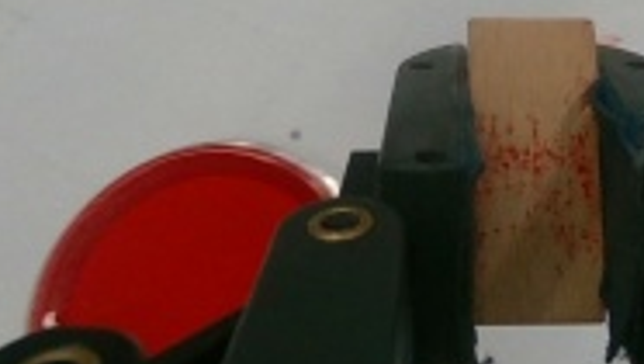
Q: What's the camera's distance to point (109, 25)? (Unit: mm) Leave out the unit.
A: 226
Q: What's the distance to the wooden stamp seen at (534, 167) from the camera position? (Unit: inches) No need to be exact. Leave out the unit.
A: 4
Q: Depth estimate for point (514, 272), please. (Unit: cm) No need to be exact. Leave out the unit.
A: 10
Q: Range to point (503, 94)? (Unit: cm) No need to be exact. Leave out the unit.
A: 10
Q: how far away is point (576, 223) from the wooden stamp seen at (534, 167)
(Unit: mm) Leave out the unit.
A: 9
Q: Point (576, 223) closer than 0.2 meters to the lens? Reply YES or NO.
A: YES.
